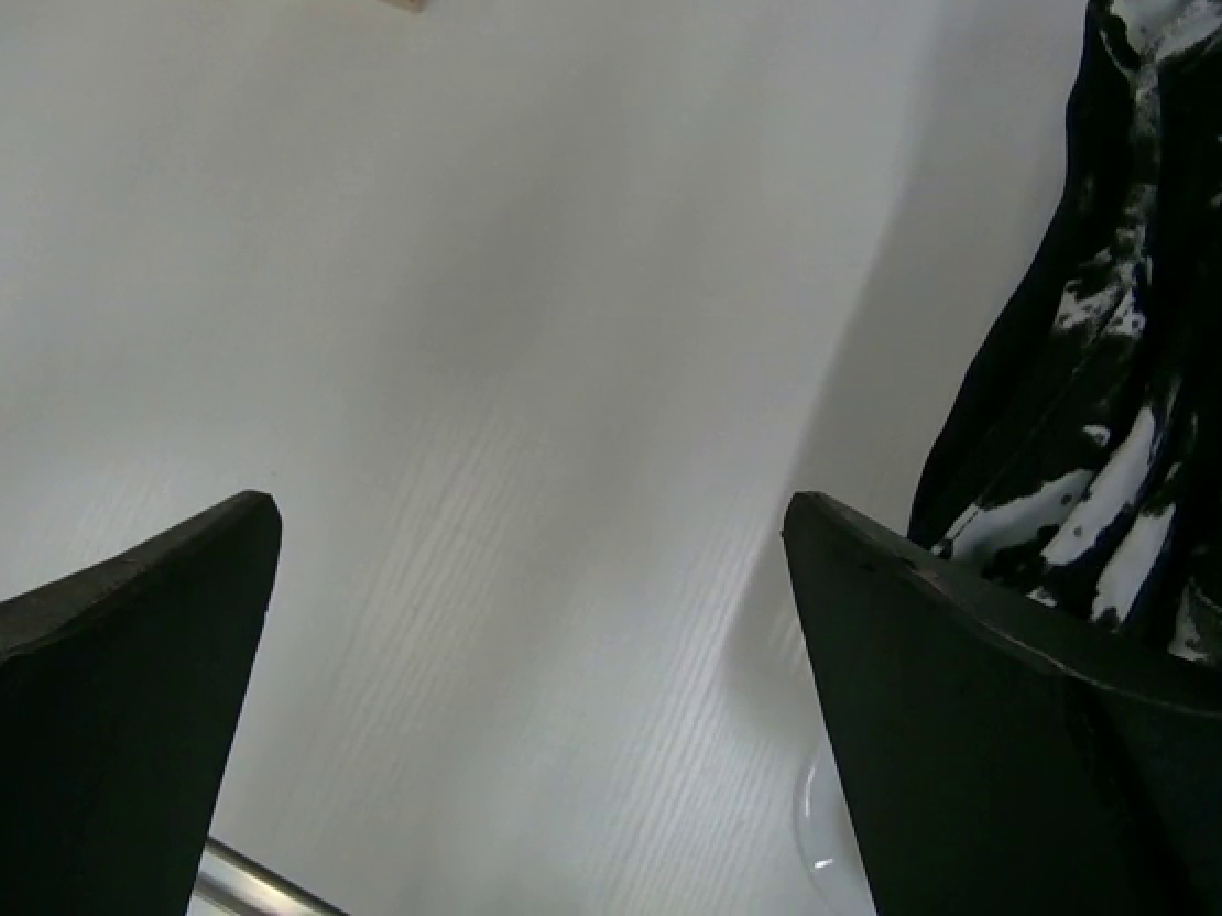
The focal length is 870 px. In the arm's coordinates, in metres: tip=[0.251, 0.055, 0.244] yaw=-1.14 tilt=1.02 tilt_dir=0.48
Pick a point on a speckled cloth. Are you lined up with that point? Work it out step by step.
Speckled cloth: pixel (1090, 465)
Spot straight below the gripper: (582, 519)
Offset right in the picture ~ 0.148 m
Offset up in the picture ~ 0.015 m
Picture right, in the arm's axes = (cos(yaw), sin(yaw)) = (cos(-1.14), sin(-1.14)) = (0.418, -0.909)
Picture up, in the arm's axes = (-sin(yaw), cos(yaw)) = (0.909, 0.418)
Move = offset right * picture right + offset up * picture up = 0.148 * (0.418, -0.909) + 0.015 * (0.909, 0.418) = (0.075, -0.128) m
Goal = tip + move = (0.251, 0.055) + (0.075, -0.128) = (0.326, -0.073) m
Length of the move = sqrt(0.075**2 + (-0.128)**2) = 0.148 m
Lined up (within 0.02 m)? 0.148 >= 0.02, so no
